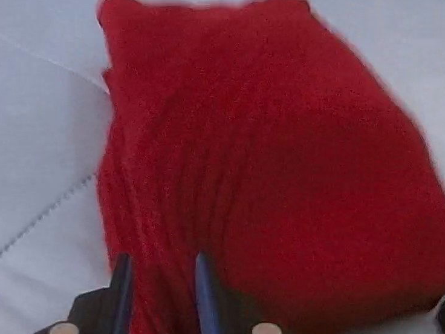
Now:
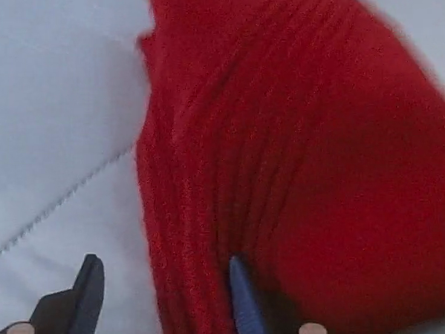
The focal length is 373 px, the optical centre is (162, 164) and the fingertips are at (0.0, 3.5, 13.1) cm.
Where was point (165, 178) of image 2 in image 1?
[122, 199]
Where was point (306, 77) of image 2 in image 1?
[253, 96]
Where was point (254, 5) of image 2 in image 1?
[206, 33]
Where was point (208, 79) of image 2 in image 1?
[159, 105]
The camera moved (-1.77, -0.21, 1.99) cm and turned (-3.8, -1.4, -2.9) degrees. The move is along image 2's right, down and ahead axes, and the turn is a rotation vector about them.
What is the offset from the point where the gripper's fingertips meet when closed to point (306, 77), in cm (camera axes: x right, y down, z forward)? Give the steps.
Match in image 1: (253, 96)
Lens distortion: too large to triangulate
Depth by eye ~ 15.7 cm
Right of the camera ~ 6.5 cm
Down from the camera ~ -4.0 cm
Offset = (right, down, depth) - fingertips = (6.5, -4.0, 15.7) - (0.0, 3.5, 13.1) = (6.5, -7.5, 2.6) cm
Between the fingers? no
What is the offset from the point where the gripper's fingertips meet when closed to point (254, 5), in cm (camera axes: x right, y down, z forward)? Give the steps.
Match in image 1: (206, 33)
Lens distortion: too large to triangulate
Depth by eye ~ 18.0 cm
Right of the camera ~ 4.8 cm
Down from the camera ~ -8.4 cm
Offset = (right, down, depth) - fingertips = (4.8, -8.4, 18.0) - (0.0, 3.5, 13.1) = (4.8, -11.9, 4.9) cm
Between the fingers? no
